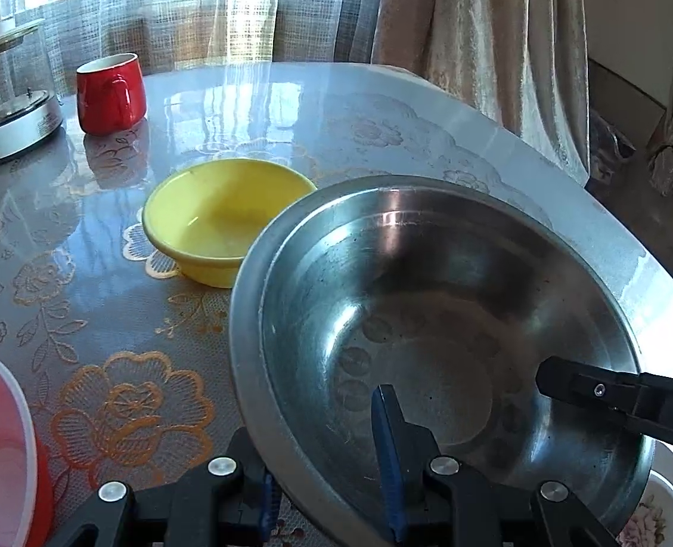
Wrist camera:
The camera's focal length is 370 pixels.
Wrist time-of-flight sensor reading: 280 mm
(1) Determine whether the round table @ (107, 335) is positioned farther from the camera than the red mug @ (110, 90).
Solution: no
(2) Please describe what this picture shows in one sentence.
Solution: A black gripper holds a shiny metal bowl above a table with a floral covering, with a yellow bowl, a red mug and other items nearby and curtains in the background.
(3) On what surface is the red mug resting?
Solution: The red mug is resting on the table with the floral-patterned covering.
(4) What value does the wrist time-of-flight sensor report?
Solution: 280 mm
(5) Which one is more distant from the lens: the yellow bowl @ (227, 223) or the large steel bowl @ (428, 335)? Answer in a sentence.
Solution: Looking at the yellow bowl @ (227, 223) and the large steel bowl @ (428, 335), the one further back is the yellow bowl.
